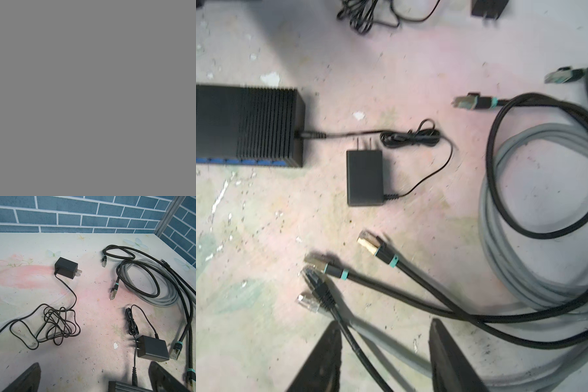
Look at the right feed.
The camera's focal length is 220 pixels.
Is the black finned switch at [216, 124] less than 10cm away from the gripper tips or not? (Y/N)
N.
